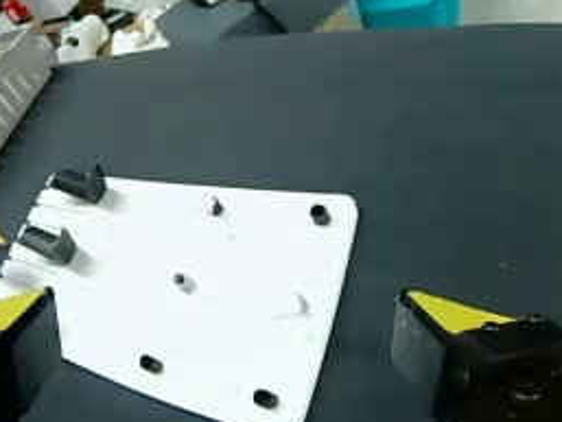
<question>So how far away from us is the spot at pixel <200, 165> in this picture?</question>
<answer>Around 373 mm.</answer>
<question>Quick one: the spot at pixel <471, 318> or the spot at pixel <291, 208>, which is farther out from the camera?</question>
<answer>The spot at pixel <291, 208>.</answer>
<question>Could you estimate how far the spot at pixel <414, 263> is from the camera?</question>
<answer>Around 274 mm.</answer>
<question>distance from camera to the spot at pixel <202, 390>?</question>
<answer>Around 265 mm.</answer>
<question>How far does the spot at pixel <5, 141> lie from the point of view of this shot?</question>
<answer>Around 504 mm.</answer>
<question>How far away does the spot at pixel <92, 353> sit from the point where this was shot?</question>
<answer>Around 298 mm.</answer>
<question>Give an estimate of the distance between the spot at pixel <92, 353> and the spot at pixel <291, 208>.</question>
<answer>Around 174 mm.</answer>
